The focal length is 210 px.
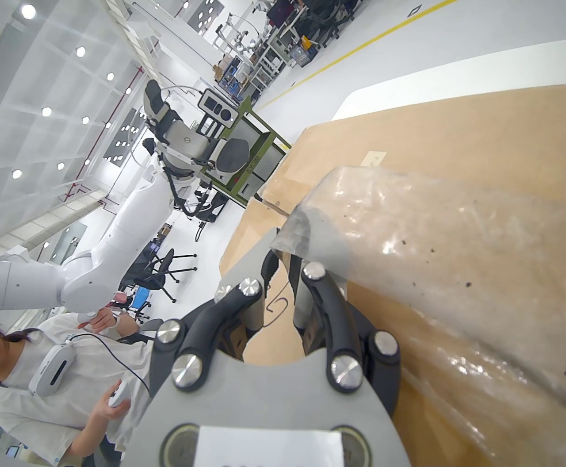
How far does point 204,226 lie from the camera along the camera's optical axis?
3690mm

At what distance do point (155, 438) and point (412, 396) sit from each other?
0.091 meters

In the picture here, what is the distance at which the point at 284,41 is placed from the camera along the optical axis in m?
3.655

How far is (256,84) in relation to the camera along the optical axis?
203.57 inches

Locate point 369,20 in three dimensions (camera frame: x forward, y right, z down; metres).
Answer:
(2.581, 1.246, -2.713)

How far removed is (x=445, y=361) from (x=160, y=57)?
7.498 m

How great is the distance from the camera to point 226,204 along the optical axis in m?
3.384

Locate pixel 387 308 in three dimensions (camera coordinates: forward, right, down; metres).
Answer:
(0.097, 0.052, 0.039)

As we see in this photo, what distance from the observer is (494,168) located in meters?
0.086

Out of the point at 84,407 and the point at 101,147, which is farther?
the point at 101,147

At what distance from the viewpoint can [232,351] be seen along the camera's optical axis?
0.243 ft

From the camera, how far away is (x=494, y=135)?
0.299 ft

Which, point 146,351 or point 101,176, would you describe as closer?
point 146,351

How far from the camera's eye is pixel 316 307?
7.5cm

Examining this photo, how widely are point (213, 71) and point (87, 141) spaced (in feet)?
12.268

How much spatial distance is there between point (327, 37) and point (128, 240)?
14.404 feet

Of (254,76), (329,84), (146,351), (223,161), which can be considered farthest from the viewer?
(254,76)

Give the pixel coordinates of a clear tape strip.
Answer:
(420, 248)
